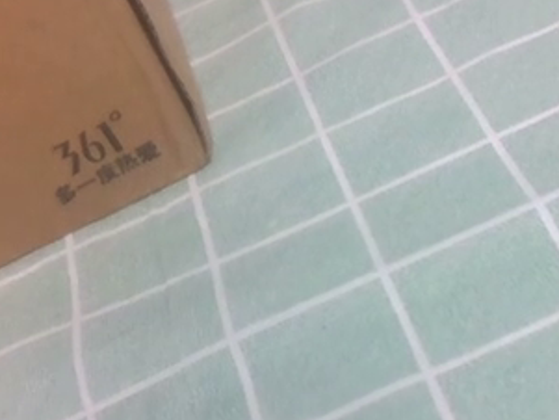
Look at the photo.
Tell me how far into the scene the spot at pixel (428,407) sits, measured from the camera. (in centimeters) No need to be exact. Format: JSON
=> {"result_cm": 26}
What's the spatial distance between the spot at pixel (428,407) and the spot at pixel (32,171), in centimeters? No need to be exact. Format: JSON
=> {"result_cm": 16}
am i right that the spot at pixel (541,391) is further from camera than the spot at pixel (32,171)
Format: JSON
=> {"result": false}
Looking at this photo, what's the depth of the spot at pixel (179,134), in centimeters? No need to be exact. Format: JSON
=> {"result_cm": 37}
